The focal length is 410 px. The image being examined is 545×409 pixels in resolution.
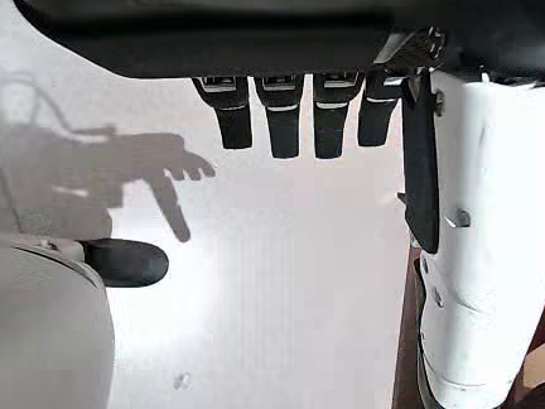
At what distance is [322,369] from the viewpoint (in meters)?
0.474

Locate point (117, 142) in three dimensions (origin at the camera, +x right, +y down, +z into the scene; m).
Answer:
(-0.162, -0.067, 0.440)

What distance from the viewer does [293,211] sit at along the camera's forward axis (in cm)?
45.5

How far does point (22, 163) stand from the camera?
0.435 metres

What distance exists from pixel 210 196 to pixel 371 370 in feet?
0.896

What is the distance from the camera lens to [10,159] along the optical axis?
435 millimetres

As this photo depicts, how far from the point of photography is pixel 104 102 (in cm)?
43.5

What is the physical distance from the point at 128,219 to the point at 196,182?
80 millimetres

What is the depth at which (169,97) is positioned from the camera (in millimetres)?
436

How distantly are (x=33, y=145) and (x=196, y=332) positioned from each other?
25.9 centimetres

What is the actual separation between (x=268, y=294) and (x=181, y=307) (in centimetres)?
9.5

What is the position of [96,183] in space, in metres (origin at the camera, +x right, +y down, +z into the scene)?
(-0.184, -0.023, 0.442)

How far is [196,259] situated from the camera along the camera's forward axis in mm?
454

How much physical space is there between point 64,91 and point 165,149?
0.116 meters

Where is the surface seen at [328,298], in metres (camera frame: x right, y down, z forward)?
(0.064, 0.107, 0.468)

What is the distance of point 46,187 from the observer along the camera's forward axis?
0.437 meters

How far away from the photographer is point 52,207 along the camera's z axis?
43.9cm

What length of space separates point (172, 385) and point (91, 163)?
0.256 meters
